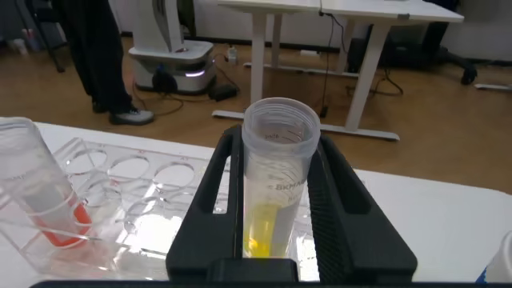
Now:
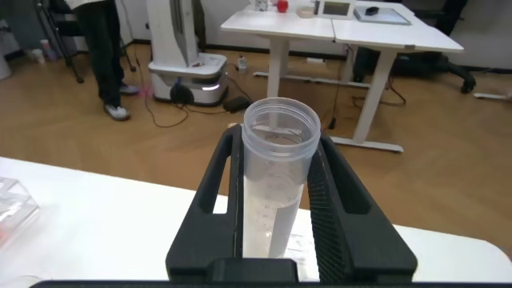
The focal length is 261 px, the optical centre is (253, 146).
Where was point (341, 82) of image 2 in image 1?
[335, 73]
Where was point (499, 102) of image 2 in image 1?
[502, 93]
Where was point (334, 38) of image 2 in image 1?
[320, 8]
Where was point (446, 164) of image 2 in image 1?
[446, 153]
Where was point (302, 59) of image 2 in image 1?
[296, 52]
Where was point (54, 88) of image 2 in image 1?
[33, 77]
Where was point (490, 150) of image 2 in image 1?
[494, 139]
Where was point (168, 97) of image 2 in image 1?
[150, 85]
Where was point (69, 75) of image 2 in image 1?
[50, 65]
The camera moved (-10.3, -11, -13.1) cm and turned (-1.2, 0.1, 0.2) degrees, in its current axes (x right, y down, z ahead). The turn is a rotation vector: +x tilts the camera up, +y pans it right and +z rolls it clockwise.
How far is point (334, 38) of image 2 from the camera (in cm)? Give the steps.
In image 1: (320, 8)
Lens distortion: small
Without the rotation = (320, 8) rotated by (1.2, -0.1, -0.2) degrees = (320, 1)
Disparity in y = 1 − 38 = -37 px
Pixels from centre = 1 − 146 = -145 px
Depth = (focal length × move down − pixels from centre × move ahead) / disparity = (261 × (-11) − (-145) × (-13.1)) / (-37) = (-2871 − 1899.5) / (-37) = -4770.5 / (-37) = 128.9 cm
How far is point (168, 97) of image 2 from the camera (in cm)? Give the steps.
In image 1: (150, 85)
Lens distortion: small
Without the rotation = (150, 85) rotated by (1.2, -0.1, -0.2) degrees = (149, 80)
Disparity in x = 149 − 168 = -19 px
Pixels from centre = 149 − 253 = -104 px
Depth = (focal length × move right − pixels from centre × move ahead) / disparity = (261 × (-10.3) − (-104) × (-13.1)) / (-19) = (-2688.3 − 1362.4) / (-19) = -4050.7 / (-19) = 213.2 cm
